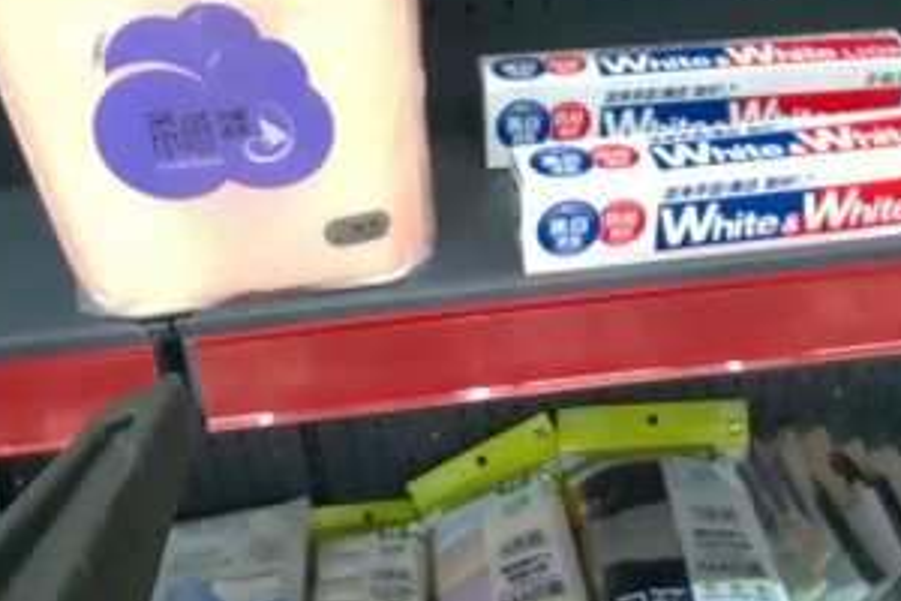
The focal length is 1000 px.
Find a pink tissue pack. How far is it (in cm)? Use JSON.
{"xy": [193, 25], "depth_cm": 33.9}
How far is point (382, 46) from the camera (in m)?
0.359
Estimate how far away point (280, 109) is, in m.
0.362
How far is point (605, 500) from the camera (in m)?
0.743
